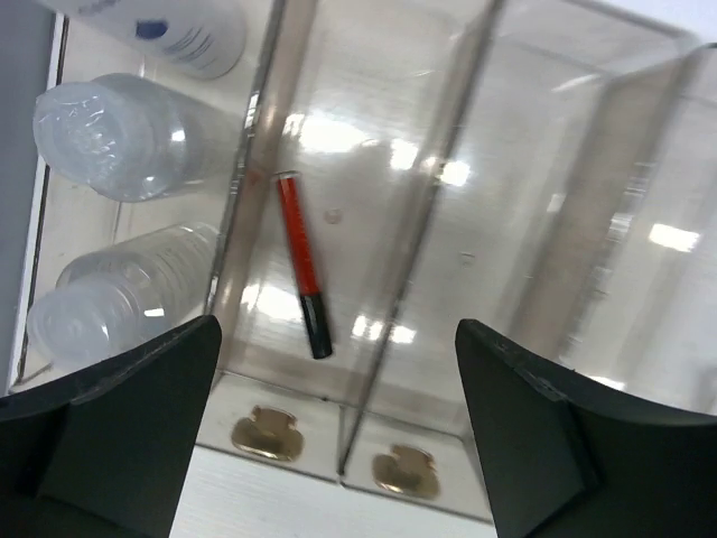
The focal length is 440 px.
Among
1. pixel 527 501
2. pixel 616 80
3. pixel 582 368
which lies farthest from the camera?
pixel 582 368

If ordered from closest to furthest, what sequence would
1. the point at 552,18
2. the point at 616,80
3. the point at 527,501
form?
the point at 527,501 < the point at 552,18 < the point at 616,80

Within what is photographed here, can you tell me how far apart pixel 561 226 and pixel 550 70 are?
81 millimetres

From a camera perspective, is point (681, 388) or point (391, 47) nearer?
point (391, 47)

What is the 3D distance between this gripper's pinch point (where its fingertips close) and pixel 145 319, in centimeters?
6.8

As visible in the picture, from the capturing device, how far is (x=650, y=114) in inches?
8.83

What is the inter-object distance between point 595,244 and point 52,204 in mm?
304

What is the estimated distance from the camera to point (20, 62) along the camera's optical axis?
23.3 centimetres

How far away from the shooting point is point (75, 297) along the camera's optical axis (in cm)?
13.8

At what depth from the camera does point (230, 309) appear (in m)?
0.246

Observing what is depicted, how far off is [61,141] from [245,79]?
124 millimetres

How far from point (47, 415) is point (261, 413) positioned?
180 mm

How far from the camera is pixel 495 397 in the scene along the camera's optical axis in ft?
0.358

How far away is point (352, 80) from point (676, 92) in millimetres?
162

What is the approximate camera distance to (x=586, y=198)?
0.235 meters

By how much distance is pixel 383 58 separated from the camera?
0.220m

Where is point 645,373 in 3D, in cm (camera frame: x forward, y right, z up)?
(25.9, 17.5, -5.9)

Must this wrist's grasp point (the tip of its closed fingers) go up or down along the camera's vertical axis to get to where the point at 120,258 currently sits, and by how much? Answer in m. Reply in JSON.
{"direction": "up", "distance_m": 0.023}

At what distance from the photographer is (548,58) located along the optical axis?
8.59 inches

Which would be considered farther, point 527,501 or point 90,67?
point 90,67

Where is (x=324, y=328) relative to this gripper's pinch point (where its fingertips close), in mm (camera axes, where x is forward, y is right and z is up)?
(97, -11, -13)

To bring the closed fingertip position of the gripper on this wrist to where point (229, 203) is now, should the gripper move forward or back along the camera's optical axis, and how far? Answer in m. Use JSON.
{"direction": "forward", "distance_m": 0.036}

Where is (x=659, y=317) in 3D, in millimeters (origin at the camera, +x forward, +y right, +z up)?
(251, 177, -24)

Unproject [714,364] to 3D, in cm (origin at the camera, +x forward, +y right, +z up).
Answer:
(25.6, 21.4, -5.3)

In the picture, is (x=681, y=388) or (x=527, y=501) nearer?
(x=527, y=501)

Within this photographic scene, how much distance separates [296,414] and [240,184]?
0.134 metres

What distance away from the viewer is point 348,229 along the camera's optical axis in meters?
0.241
